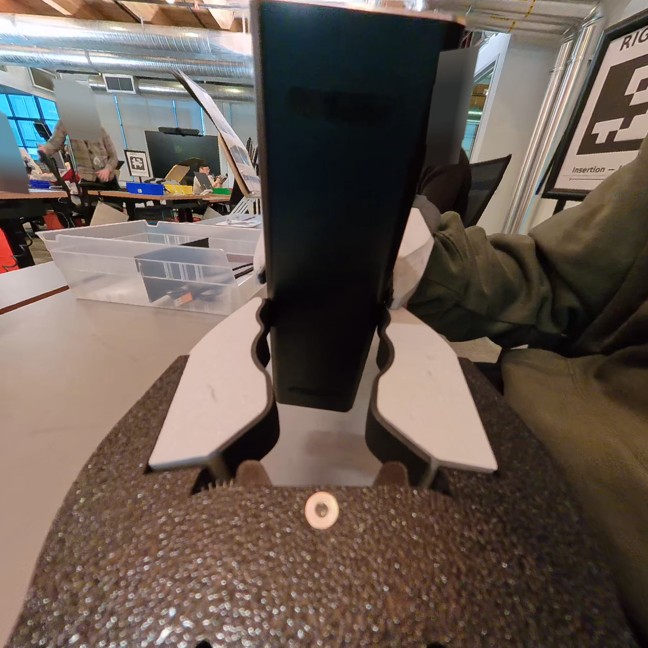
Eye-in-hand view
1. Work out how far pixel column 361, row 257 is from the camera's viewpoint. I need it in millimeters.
~101 millimeters
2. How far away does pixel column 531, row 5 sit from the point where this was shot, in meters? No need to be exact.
~2.43 meters
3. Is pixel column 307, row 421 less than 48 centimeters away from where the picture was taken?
yes
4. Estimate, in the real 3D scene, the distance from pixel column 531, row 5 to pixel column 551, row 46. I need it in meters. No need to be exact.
~0.75 meters
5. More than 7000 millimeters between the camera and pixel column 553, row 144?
no
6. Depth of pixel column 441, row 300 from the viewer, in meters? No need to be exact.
~0.30 meters
